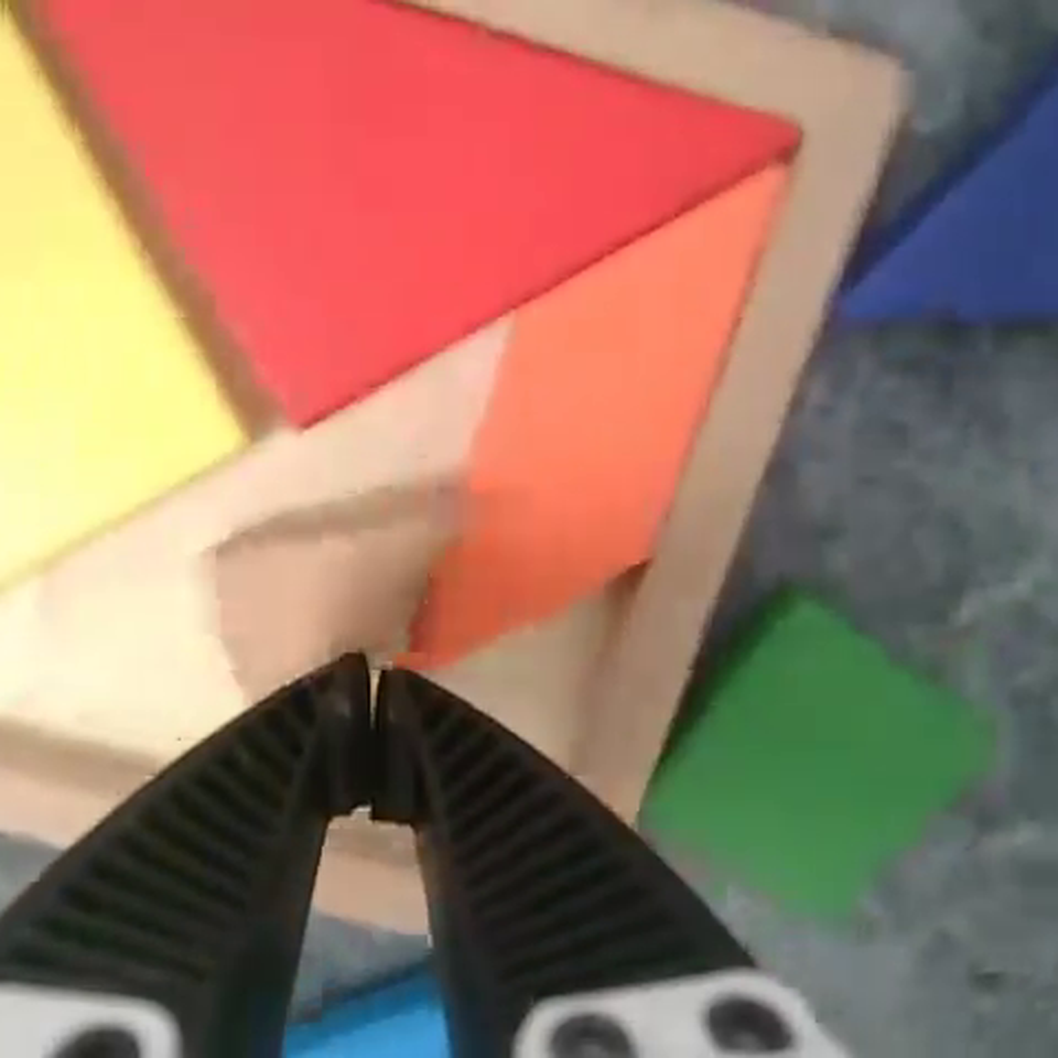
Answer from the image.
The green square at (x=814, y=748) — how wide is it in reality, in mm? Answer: 38 mm
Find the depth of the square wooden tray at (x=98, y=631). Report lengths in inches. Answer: 5.4 in
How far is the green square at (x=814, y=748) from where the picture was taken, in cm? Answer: 13.5 cm
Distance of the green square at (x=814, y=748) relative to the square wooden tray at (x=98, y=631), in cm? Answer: 9.8 cm
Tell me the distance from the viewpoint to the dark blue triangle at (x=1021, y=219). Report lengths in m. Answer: 0.120 m
